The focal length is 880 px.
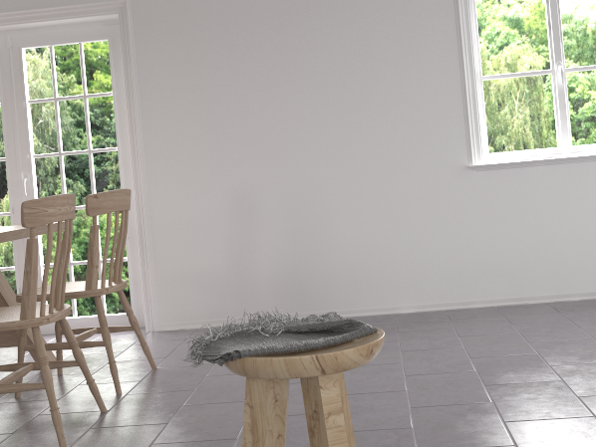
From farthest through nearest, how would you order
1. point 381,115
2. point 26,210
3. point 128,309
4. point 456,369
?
1. point 381,115
2. point 128,309
3. point 456,369
4. point 26,210

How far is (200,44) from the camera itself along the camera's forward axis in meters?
5.42

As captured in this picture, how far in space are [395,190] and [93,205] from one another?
2.08m

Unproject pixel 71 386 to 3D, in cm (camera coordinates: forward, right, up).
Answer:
(418, -106, -76)

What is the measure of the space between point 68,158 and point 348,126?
185 centimetres

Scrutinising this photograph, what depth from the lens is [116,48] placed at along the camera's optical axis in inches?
223

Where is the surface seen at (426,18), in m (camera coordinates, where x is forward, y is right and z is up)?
(5.30, 0.78, 1.24)

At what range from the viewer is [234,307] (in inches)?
217

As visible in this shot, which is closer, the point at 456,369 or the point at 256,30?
the point at 456,369

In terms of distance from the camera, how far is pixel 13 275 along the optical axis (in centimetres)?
583

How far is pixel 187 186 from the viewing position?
548cm

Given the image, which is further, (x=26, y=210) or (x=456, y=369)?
(x=456, y=369)

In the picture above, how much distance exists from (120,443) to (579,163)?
10.9 ft

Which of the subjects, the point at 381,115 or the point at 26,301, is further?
the point at 381,115

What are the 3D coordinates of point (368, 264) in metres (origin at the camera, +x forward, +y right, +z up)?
(5.42, 0.43, -0.25)

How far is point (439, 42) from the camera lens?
17.4ft

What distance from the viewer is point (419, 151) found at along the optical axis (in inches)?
211

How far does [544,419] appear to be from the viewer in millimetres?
3030

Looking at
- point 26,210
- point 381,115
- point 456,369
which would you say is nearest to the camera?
point 26,210

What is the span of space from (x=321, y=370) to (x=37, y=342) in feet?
5.05

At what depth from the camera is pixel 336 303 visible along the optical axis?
545cm

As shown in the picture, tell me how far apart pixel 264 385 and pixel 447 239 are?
3.27 meters

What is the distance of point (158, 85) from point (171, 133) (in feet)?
1.03
